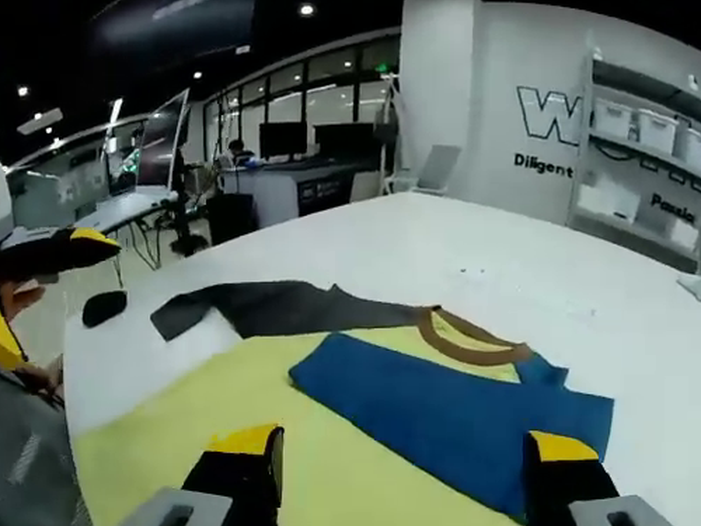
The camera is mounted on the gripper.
Operator: How far away does pixel (604, 425) sit from the point where this was shot?
Robot: approx. 0.15 metres
Operator: How far away does pixel (209, 135) sit from the point where this was shot?
Robot: approx. 5.53 metres
Operator: How far away does pixel (309, 61) sit from the point where this was shot?
Robot: approx. 3.78 metres
Operator: How far away does pixel (321, 198) sit from the point where this was shot?
Robot: approx. 2.37 metres
Operator: How far away does pixel (551, 218) sit from the point where this was shot?
Robot: approx. 2.10 metres
